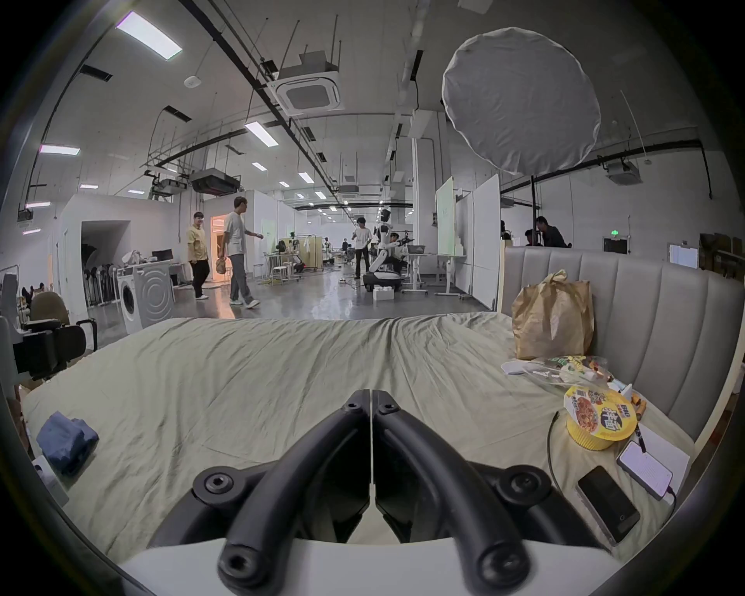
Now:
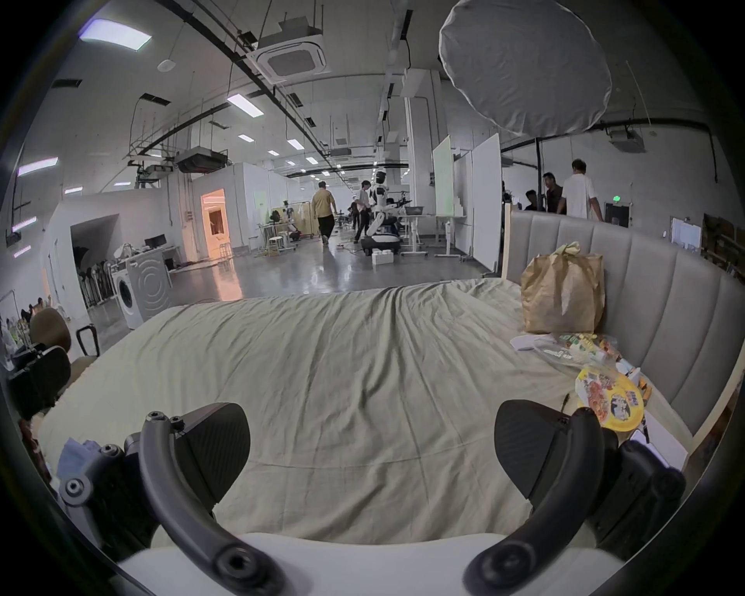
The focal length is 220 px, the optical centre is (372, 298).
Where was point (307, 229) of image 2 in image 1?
[311, 262]
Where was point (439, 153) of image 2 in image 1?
[442, 194]
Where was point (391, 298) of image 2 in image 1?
[388, 327]
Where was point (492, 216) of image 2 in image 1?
[492, 257]
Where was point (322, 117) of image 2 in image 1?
[333, 153]
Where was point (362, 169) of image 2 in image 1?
[368, 207]
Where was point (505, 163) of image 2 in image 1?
[505, 203]
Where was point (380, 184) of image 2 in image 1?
[384, 222]
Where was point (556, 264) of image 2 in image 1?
[544, 292]
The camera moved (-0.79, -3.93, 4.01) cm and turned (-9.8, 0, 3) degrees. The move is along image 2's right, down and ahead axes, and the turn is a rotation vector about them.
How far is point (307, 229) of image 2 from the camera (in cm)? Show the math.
Same point in image 1: (311, 262)
Lens distortion: small
Corrected for the turn = (311, 262) rotated by (9.8, 0, -3) degrees = (305, 225)
Parallax in y = 225 - 229 = -4 px, too small to triangulate
Depth by eye ≈ 663.7 cm
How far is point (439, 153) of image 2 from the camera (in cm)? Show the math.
Same point in image 1: (442, 194)
Lens distortion: too large to triangulate
Depth by eye ≈ 349.6 cm
